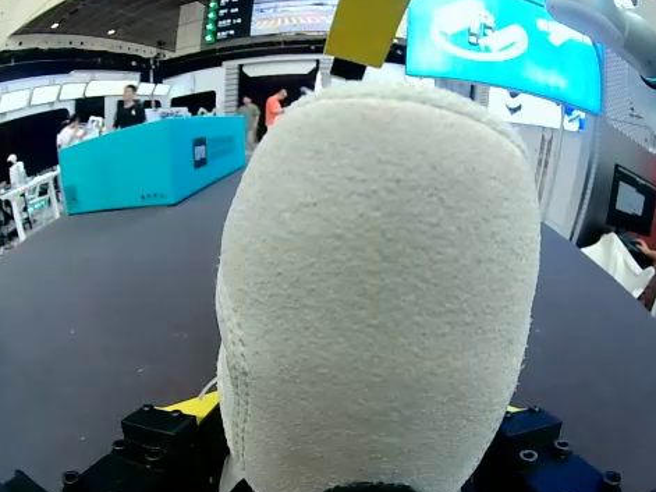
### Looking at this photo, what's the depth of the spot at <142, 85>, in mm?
About 4536 mm

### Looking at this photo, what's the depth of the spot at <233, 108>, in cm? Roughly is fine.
About 488 cm

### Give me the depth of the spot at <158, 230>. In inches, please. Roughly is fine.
About 13 in

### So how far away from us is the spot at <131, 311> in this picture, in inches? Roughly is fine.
About 7 in

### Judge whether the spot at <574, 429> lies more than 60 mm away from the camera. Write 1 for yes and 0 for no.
1

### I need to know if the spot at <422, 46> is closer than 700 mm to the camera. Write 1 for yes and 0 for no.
0

